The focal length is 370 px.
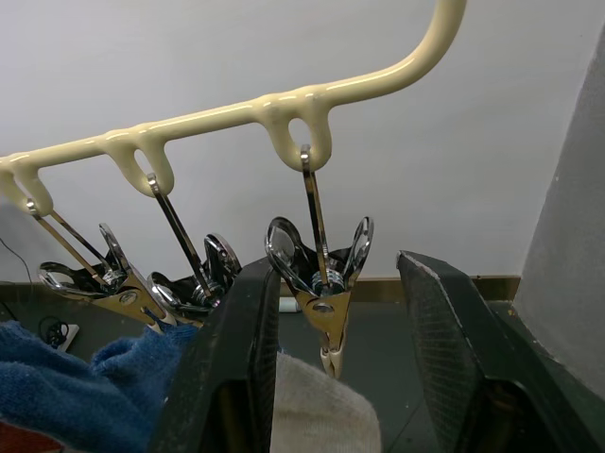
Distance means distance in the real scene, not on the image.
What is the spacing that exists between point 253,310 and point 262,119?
6.6 centimetres

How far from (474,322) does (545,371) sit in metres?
0.013

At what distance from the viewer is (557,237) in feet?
2.489

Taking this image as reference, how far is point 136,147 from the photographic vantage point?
141 mm

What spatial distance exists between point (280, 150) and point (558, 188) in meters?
0.796

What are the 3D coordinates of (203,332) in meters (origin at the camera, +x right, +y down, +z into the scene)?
(-0.020, 0.020, 0.071)

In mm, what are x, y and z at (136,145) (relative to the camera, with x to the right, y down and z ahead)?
(-62, -30, 132)

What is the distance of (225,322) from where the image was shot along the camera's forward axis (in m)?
0.071

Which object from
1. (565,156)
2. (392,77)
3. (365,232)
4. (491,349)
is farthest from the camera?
(565,156)

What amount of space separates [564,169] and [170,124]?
80.0 cm

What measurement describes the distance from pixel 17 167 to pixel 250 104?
104 mm

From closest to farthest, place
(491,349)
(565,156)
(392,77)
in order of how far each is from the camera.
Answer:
(491,349)
(392,77)
(565,156)

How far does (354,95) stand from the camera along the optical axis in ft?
0.356

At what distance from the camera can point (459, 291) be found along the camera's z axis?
0.250ft

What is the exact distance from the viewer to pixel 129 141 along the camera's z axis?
13.0cm

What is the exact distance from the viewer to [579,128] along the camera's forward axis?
65.2 cm

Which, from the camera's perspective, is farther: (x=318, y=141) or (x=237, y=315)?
(x=318, y=141)

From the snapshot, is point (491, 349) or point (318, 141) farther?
point (318, 141)

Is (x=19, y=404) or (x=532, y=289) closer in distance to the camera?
(x=19, y=404)

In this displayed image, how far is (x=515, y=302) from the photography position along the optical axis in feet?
3.193

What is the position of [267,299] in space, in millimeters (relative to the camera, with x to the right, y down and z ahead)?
(-8, 15, 79)

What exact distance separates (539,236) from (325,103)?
87.9 cm

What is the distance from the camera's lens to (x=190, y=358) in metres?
0.066
